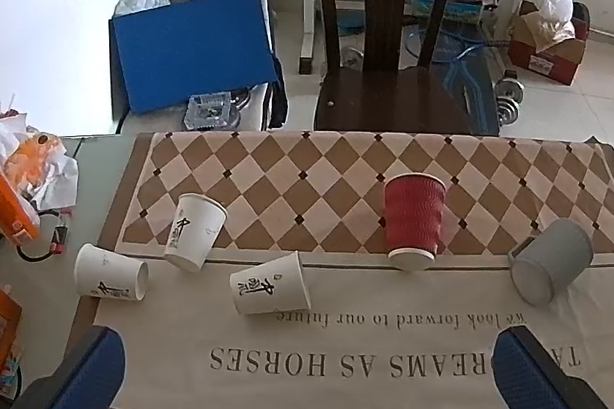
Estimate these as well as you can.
In a photo editor, should I drag the red ribbed cup seen at (x=415, y=222) left or right to bring it horizontally closer to the grey cup seen at (x=552, y=262)?
1. right
2. left
Answer: 1. right
If a robot correctly reported which side of the grey cup seen at (x=552, y=262) the red ribbed cup seen at (x=415, y=222) is on, what did it report, left or right?
1. left
2. right
Answer: 1. left
